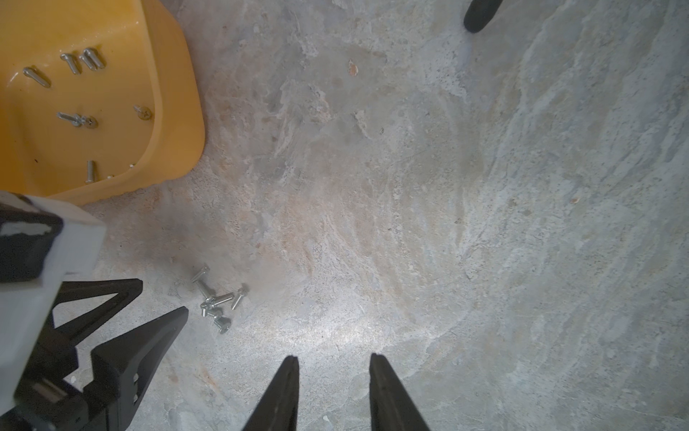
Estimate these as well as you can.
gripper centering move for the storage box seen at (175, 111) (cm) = left 12; up 8
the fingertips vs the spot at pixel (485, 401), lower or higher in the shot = higher
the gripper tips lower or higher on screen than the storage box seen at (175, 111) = lower
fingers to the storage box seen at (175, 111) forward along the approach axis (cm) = 13
